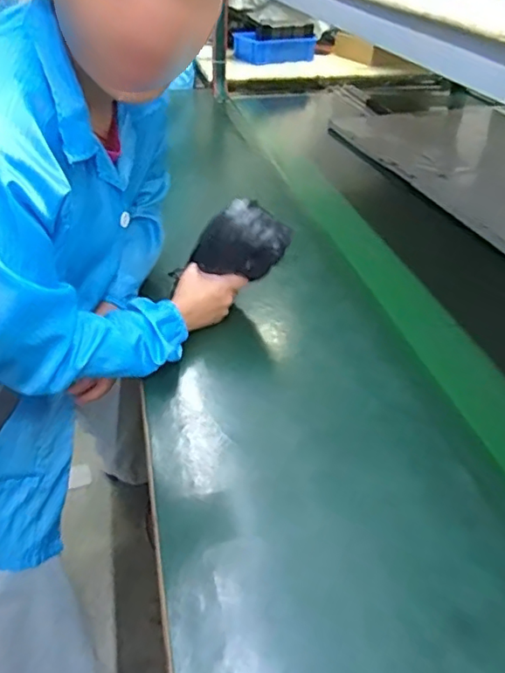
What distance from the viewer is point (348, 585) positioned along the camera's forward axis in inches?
20.18

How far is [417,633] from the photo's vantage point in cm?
48.5

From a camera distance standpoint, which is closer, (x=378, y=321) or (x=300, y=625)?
(x=300, y=625)

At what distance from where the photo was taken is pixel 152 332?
0.695m

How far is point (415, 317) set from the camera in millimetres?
885

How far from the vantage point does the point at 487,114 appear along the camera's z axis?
207.2cm

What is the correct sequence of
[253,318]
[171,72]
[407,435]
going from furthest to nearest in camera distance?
[253,318] > [407,435] > [171,72]

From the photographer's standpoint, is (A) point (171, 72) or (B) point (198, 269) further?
(B) point (198, 269)

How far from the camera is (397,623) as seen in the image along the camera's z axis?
1.609ft

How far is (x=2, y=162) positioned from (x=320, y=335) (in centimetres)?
52.9

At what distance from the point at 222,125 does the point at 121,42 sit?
1.690 metres

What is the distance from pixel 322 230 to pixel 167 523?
710mm

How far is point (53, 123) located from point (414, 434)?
0.540m

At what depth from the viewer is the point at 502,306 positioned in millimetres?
1140

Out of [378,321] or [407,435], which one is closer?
[407,435]

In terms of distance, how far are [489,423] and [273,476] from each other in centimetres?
28.4

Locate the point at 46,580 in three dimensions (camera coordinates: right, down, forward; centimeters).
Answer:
(-32.6, 38.7, 84.5)

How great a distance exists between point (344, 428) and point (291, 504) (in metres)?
0.140

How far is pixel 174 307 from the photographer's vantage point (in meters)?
0.743

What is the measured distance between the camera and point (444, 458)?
24.96 inches

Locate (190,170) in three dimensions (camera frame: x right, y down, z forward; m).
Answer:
(-0.259, -0.698, 2.237)

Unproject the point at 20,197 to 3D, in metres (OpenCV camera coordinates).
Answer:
(-0.213, -0.128, 0.485)

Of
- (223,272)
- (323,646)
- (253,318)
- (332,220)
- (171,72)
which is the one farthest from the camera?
(332,220)
